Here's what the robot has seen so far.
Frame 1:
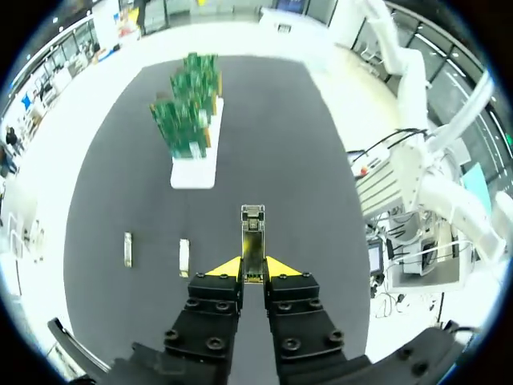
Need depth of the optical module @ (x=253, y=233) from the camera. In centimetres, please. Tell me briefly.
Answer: Somewhere near 10.3 cm.
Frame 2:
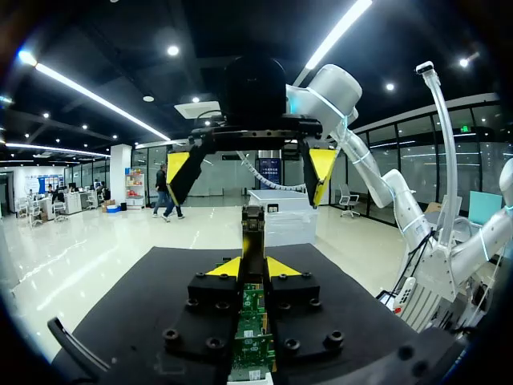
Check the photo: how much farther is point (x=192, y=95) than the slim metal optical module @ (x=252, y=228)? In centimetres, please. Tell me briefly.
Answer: Just about 265.7 cm.
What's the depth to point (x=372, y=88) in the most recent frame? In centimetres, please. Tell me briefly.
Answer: Roughly 205.1 cm.
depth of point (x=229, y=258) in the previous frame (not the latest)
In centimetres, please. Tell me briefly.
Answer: Approximately 24.3 cm.
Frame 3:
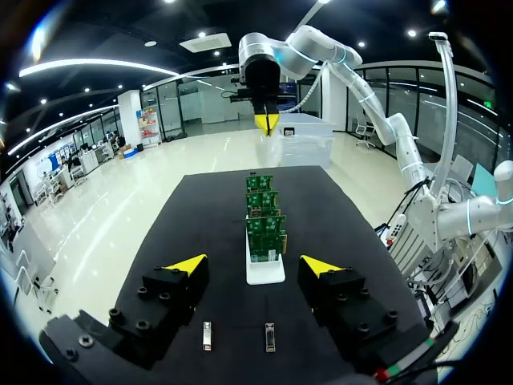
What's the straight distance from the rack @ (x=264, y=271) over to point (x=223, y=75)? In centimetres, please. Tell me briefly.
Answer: 609.5 cm or so.
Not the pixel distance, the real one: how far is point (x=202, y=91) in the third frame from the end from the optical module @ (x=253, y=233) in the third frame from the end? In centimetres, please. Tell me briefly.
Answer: They're about 22.8 cm apart.
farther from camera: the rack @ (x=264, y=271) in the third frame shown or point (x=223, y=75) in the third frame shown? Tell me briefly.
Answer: The more distant is point (x=223, y=75) in the third frame shown.
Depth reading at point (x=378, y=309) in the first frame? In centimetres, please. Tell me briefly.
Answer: That's 85.9 cm.
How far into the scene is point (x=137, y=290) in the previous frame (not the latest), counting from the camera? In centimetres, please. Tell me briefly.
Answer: The camera is 30.9 cm from point (x=137, y=290) in the previous frame (not the latest).
